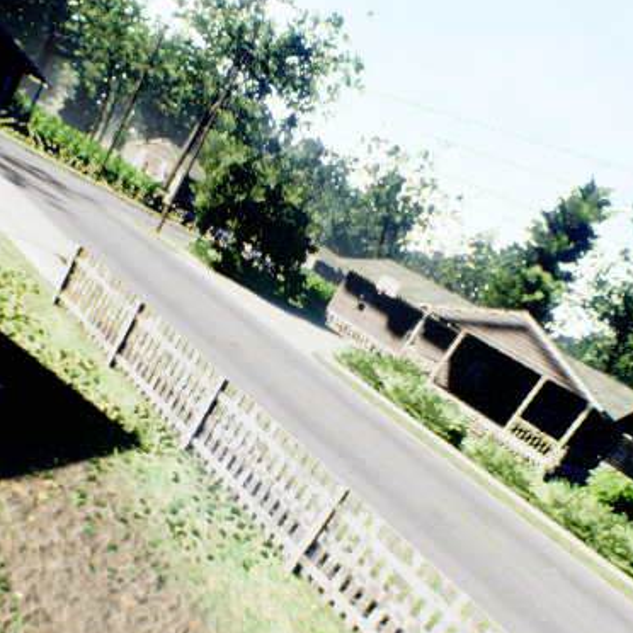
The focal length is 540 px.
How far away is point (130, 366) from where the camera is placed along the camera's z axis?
9.02 m

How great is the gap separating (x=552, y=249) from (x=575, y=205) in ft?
11.8

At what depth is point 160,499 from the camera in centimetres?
624

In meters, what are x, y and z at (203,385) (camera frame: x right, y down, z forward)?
(-1.71, 1.04, 8.02)

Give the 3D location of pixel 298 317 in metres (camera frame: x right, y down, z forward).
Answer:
(-1.24, 0.17, 35.71)

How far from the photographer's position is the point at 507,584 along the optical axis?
10452 millimetres

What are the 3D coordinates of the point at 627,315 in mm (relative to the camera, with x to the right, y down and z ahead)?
(32929, 340, 62013)

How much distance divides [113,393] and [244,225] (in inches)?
1093

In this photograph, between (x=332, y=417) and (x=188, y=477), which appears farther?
(x=332, y=417)

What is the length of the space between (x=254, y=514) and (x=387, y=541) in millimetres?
2021

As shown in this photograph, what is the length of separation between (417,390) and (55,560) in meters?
20.2

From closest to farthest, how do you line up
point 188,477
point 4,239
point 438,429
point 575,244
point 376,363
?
point 188,477 → point 4,239 → point 438,429 → point 376,363 → point 575,244

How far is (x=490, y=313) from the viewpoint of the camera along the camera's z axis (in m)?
31.0

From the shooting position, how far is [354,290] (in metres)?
42.3

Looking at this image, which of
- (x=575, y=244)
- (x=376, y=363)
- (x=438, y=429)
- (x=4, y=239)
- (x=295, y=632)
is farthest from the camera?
(x=575, y=244)

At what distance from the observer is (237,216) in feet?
108

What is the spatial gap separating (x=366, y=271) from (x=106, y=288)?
108 ft

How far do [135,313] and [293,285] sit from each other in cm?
3139

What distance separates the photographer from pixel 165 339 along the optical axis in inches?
342

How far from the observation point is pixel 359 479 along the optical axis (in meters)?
11.4

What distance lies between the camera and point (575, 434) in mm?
31526

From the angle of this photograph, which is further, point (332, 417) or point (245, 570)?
point (332, 417)

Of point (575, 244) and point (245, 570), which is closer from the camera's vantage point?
point (245, 570)
